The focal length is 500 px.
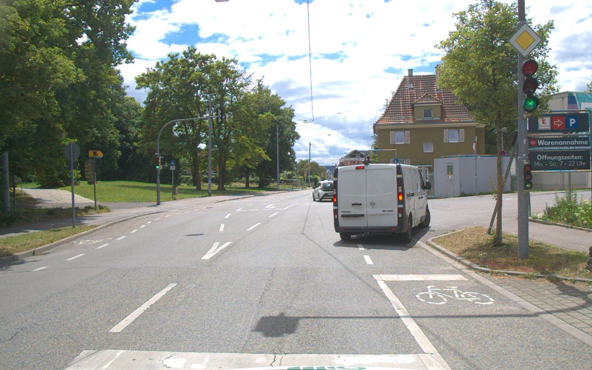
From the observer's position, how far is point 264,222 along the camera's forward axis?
18.7 meters

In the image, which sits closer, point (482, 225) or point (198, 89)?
point (482, 225)

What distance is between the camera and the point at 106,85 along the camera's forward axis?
24319 millimetres

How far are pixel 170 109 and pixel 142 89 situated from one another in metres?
6.92

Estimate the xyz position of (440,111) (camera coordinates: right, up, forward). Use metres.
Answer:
(14.27, 6.89, 51.05)

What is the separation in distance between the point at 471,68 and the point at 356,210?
417 cm

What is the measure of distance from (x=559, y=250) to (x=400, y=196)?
3.85 m

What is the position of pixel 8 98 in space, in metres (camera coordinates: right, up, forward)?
(-6.57, 1.78, 11.17)

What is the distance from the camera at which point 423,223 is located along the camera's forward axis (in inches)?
624

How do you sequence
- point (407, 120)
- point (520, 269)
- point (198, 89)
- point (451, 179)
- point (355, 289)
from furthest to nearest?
1. point (198, 89)
2. point (407, 120)
3. point (451, 179)
4. point (520, 269)
5. point (355, 289)

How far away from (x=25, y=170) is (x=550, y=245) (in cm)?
2112

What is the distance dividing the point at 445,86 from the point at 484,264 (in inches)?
174

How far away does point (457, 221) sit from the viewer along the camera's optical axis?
16.7 metres

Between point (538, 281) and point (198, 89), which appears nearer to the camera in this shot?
point (538, 281)

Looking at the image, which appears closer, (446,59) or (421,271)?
(421,271)

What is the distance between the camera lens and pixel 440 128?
167 ft

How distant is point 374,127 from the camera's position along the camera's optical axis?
52.2 meters

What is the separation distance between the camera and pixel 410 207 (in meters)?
12.5

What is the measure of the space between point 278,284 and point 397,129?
45.8 meters

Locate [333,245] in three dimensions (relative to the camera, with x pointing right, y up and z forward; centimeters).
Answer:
(78, -145, 1194)

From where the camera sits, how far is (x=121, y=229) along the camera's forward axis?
1855cm

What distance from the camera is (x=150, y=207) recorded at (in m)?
33.0

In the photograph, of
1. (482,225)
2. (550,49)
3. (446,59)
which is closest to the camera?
(550,49)
